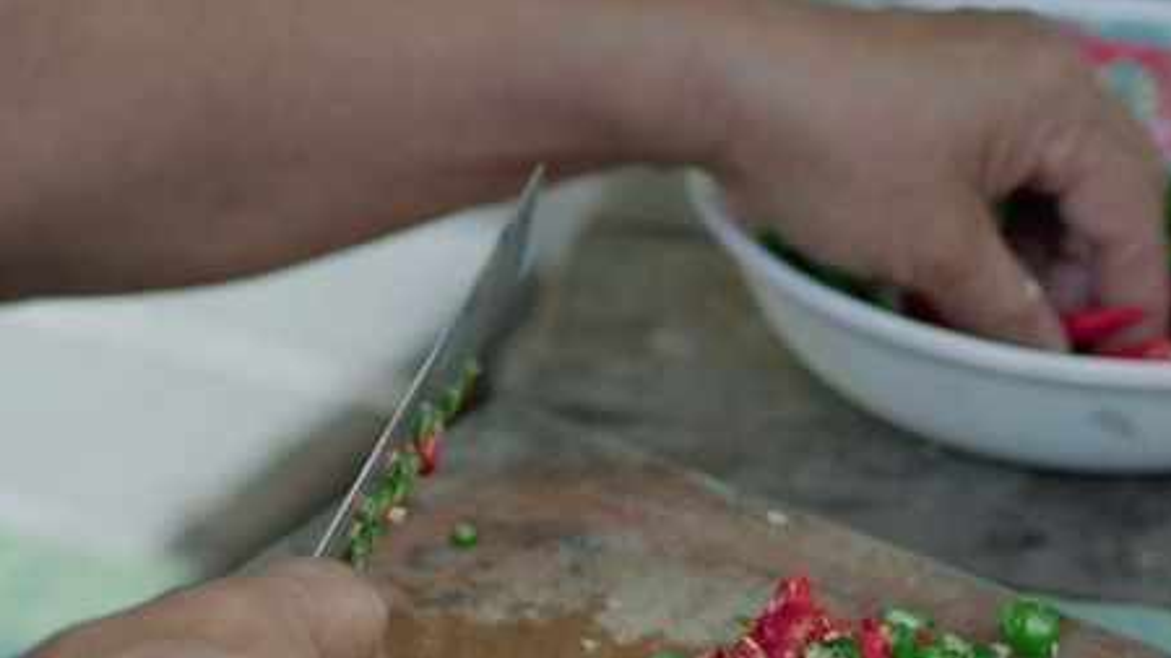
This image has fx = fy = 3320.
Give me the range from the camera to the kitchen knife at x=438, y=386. 843 mm
